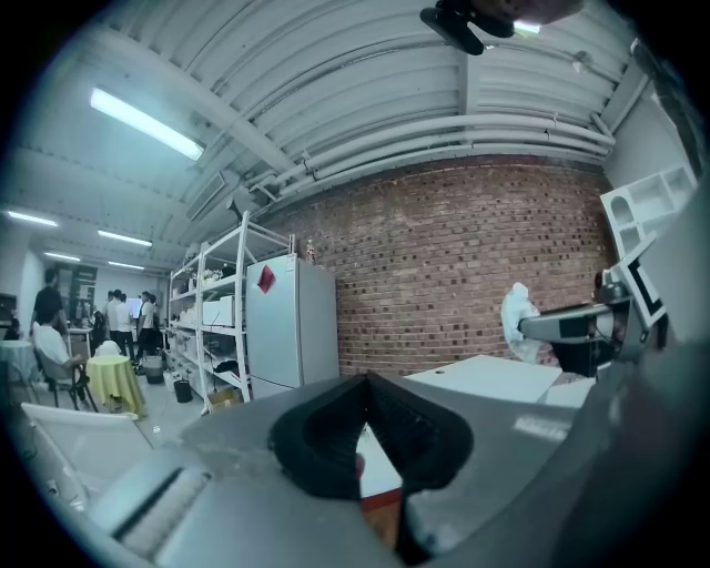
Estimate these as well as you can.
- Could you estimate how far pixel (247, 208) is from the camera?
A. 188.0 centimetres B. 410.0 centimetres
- A.
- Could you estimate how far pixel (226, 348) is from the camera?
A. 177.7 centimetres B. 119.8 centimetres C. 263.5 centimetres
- A.
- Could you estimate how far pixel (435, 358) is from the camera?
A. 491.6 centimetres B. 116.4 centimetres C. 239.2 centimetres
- B.
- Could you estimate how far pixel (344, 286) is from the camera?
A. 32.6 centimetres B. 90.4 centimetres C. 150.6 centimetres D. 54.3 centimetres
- C.
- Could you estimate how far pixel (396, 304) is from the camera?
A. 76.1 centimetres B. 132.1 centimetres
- B.
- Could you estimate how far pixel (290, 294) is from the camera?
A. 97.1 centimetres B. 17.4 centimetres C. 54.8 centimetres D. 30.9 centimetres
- A.
